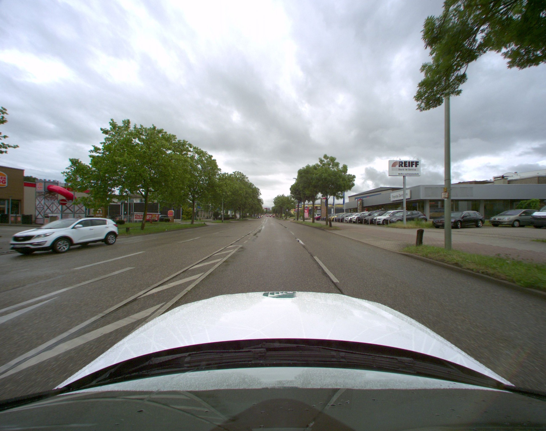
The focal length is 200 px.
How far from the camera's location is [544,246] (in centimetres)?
756

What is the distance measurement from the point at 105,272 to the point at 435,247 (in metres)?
10.5

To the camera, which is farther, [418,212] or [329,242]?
[418,212]

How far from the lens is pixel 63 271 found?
19.5ft

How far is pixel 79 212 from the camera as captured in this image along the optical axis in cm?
2451

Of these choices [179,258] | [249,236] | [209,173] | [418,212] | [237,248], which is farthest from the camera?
[209,173]

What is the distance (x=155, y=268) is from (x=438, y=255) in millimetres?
8589

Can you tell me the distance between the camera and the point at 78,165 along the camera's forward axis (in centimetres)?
1816

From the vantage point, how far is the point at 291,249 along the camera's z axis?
348 inches

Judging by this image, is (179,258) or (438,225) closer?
(179,258)

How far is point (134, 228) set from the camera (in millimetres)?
21857

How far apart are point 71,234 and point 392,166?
23374mm

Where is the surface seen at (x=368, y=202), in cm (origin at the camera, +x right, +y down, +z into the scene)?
(1666, -203, 3728)

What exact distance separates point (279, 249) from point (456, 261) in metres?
5.91

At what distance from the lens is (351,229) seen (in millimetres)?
17807

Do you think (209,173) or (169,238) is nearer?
(169,238)

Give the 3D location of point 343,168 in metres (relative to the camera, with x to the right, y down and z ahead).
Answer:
(6.69, -4.60, 20.67)

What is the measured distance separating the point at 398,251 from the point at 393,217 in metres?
15.3

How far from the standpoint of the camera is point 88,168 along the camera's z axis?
1840 centimetres

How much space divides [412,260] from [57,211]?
33.3m

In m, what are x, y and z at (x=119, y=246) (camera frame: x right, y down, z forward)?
(-8.51, 1.71, 11.03)

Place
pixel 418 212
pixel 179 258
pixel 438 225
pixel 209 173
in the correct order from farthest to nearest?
pixel 209 173 → pixel 418 212 → pixel 438 225 → pixel 179 258

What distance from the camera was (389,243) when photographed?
9.83 m
